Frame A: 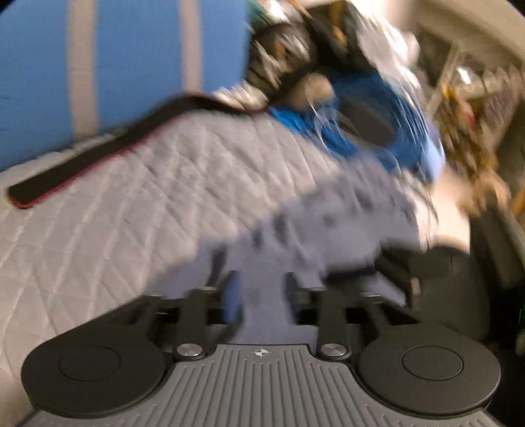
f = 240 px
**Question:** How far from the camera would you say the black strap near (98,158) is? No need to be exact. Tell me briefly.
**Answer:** Roughly 286 millimetres from the viewpoint.

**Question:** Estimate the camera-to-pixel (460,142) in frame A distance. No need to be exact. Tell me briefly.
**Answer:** Approximately 2390 millimetres.

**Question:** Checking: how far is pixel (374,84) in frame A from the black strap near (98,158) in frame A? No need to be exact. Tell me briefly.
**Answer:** About 615 millimetres, straight-line.

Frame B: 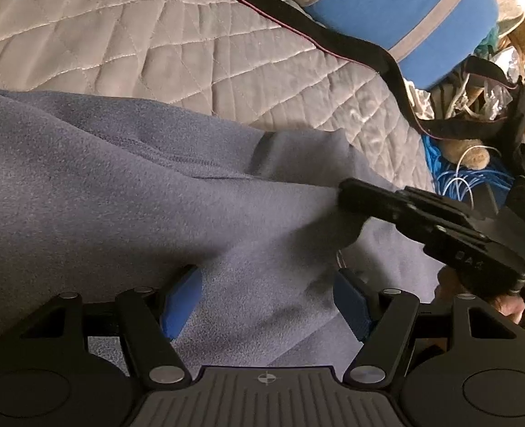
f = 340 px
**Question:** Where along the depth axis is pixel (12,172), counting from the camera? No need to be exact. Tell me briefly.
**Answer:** Looks like 89 millimetres.

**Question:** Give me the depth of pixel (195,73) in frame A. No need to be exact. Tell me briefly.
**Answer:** It's 404 millimetres away.

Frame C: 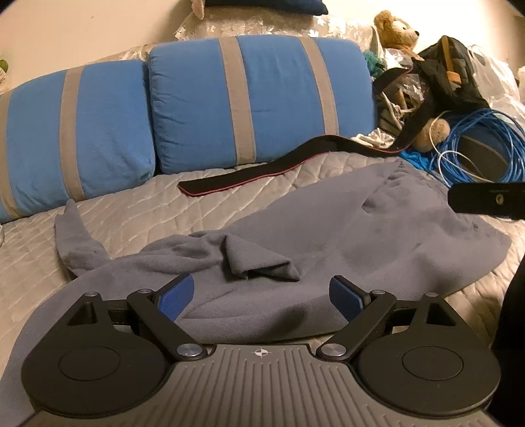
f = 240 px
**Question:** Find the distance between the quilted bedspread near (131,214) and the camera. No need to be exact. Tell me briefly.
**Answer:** Looks like 356 millimetres.

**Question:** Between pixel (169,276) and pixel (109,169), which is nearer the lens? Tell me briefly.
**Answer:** That's pixel (169,276).

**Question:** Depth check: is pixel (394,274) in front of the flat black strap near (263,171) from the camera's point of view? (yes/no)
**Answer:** yes

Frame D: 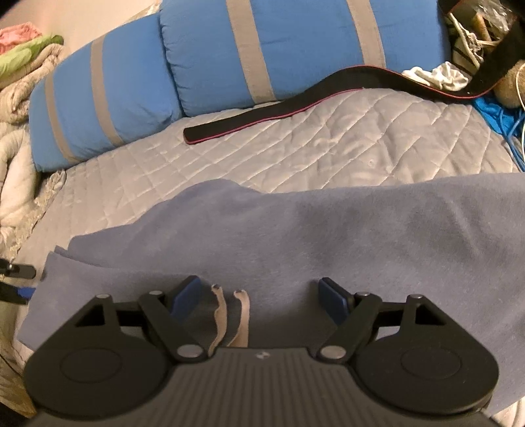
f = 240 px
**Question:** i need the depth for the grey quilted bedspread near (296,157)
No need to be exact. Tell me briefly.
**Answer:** That's 288 millimetres.

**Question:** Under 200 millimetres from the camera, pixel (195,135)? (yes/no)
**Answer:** no

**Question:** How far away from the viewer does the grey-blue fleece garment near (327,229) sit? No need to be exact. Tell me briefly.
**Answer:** Roughly 164 millimetres.

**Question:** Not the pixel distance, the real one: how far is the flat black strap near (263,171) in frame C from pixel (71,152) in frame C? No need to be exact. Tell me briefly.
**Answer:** They're about 413 millimetres apart.

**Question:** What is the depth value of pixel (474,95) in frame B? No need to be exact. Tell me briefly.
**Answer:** I'd say 621 millimetres.

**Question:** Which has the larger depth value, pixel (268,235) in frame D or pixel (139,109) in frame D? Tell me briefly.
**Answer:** pixel (139,109) in frame D

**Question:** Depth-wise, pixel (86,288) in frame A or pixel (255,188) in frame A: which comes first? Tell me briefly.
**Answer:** Pretty sure it's pixel (86,288) in frame A.

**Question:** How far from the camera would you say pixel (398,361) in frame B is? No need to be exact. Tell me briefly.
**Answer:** It's roughly 65 millimetres from the lens.

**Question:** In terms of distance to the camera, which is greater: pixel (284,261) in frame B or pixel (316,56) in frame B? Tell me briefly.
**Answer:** Pixel (316,56) in frame B is further away.

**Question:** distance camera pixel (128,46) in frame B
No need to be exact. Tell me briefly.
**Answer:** It's 187 millimetres away.

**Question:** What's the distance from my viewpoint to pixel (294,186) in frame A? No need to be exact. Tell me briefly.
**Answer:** Depth: 352 millimetres.

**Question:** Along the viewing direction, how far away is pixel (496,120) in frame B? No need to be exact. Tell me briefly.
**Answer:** Roughly 612 millimetres.

